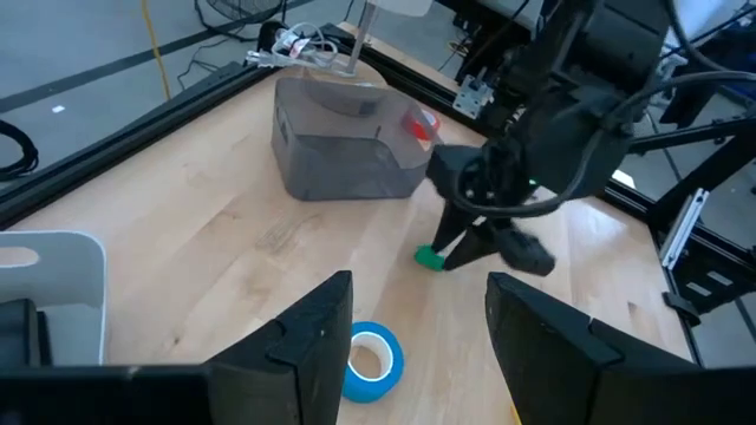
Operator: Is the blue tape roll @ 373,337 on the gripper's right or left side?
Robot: left
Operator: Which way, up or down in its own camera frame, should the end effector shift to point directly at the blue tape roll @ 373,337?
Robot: down
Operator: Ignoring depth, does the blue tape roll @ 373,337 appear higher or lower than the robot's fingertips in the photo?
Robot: Lower
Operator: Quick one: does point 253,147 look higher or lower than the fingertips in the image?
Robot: Higher
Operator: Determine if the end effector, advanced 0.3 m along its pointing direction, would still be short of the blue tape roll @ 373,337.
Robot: Nope
